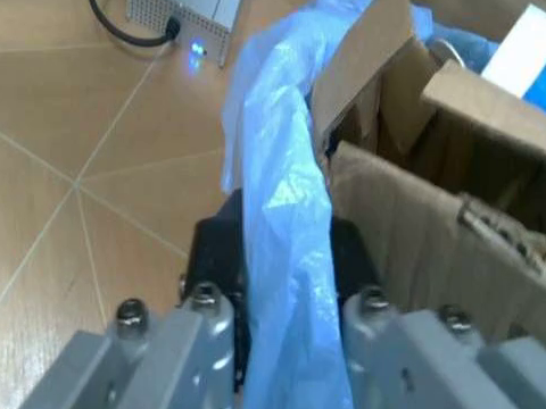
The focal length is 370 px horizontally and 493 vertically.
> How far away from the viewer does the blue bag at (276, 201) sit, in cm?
10 cm.
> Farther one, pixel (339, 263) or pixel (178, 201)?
Pixel (178, 201).
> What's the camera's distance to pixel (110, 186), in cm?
35 cm.
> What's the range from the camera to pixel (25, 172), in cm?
32 cm.
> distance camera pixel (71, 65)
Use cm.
39 cm.
